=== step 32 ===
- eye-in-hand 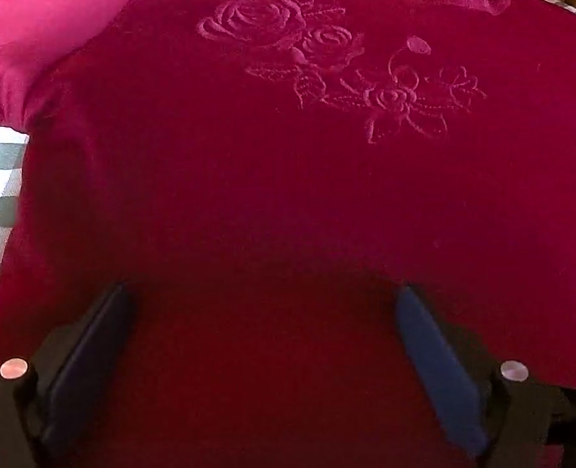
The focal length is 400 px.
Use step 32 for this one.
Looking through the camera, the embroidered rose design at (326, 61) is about 16.4 centimeters away.
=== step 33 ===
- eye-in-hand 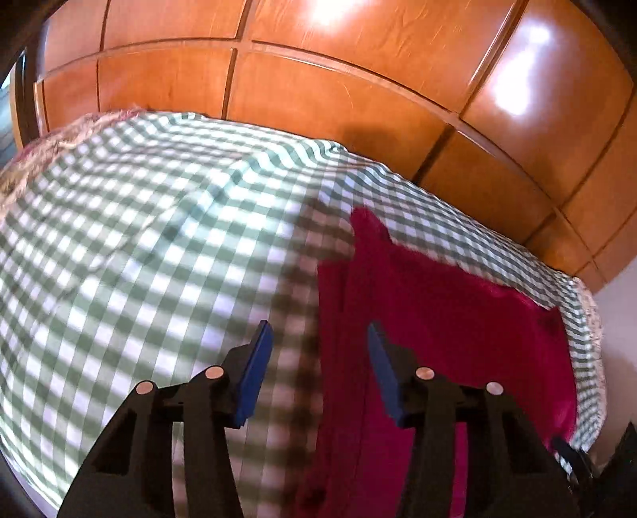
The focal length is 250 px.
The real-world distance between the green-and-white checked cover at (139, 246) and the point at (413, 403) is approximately 21.2 centimeters.
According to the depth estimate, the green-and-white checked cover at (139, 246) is 16.6 centimeters from the camera.
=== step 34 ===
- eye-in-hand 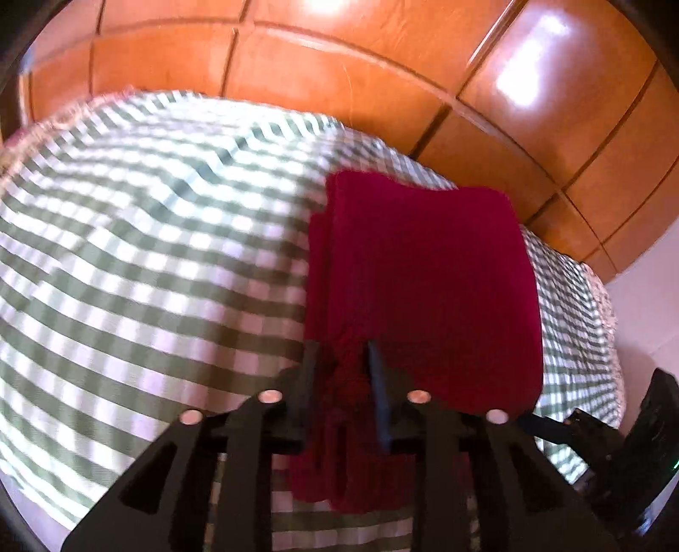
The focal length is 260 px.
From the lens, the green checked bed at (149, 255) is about 16.3 centimeters away.
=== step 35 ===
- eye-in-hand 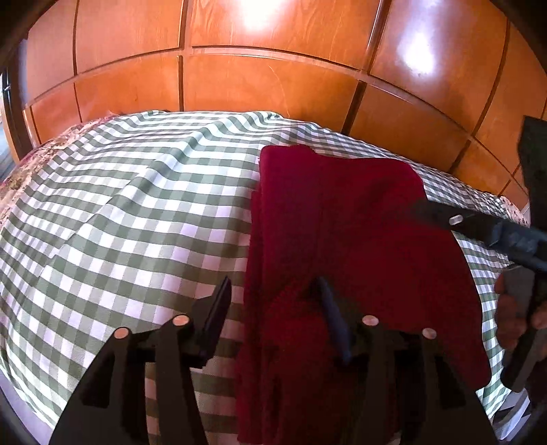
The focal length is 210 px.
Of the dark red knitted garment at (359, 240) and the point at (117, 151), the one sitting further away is the point at (117, 151).
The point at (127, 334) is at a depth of 6.0 centimeters.
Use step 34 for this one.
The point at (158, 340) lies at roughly 13.5 centimeters from the camera.
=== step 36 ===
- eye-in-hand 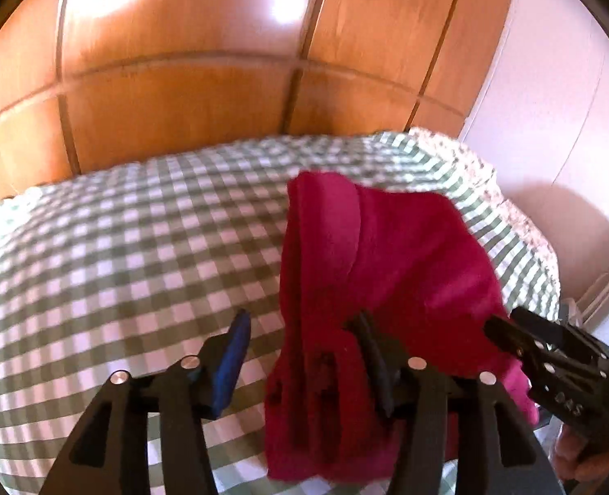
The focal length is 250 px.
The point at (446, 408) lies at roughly 5.3 centimeters from the camera.
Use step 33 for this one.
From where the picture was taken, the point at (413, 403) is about 6.2 centimeters away.
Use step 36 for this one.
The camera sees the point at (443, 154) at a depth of 50.4 centimeters.
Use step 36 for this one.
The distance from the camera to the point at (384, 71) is 40.9 centimeters.
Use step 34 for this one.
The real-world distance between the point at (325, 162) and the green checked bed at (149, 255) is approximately 22.2 centimeters.
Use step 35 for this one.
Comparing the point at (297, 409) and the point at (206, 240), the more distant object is the point at (206, 240).
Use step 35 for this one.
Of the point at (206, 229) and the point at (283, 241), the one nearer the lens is the point at (283, 241).
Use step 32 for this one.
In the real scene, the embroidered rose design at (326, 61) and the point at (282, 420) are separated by 14.3 centimeters, point to point.
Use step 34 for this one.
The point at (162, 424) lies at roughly 10.9 centimeters from the camera.
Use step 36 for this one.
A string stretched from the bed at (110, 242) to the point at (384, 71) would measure 54.5 centimeters.
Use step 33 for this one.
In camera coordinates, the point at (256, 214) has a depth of 23.7 centimeters.
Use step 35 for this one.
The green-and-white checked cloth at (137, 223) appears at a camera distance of 19.0 centimeters.
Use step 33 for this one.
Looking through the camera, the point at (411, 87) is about 31.0 centimeters away.
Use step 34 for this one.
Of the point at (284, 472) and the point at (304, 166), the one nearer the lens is the point at (284, 472).
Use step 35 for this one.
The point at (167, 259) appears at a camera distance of 17.2 centimeters.
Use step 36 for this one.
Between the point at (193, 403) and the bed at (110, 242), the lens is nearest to the point at (193, 403).
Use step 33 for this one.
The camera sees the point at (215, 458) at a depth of 4.1 centimeters.
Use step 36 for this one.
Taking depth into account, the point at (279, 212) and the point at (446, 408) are 21.6 centimeters apart.
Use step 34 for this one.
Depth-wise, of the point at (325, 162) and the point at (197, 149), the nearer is the point at (197, 149).
